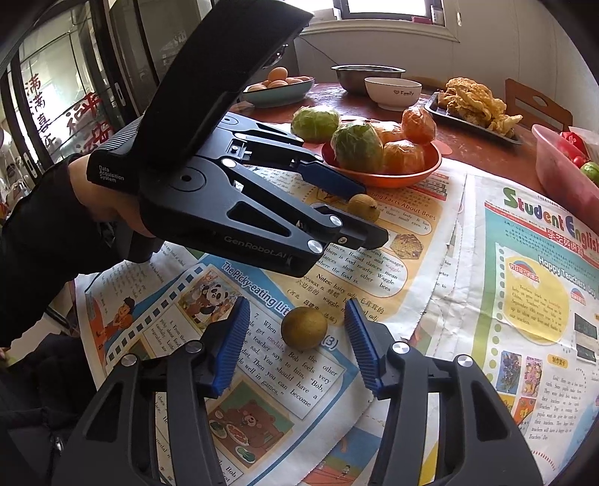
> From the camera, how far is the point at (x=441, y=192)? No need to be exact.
18 centimetres, roughly.
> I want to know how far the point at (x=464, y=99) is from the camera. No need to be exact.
I'd estimate 28 centimetres.
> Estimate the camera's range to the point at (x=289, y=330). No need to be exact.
The camera is 11 centimetres from the point at (x=289, y=330).
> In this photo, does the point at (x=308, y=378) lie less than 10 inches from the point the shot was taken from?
Yes
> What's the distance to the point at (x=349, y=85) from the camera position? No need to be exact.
About 44 centimetres from the camera.
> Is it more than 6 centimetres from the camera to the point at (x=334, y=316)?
Yes
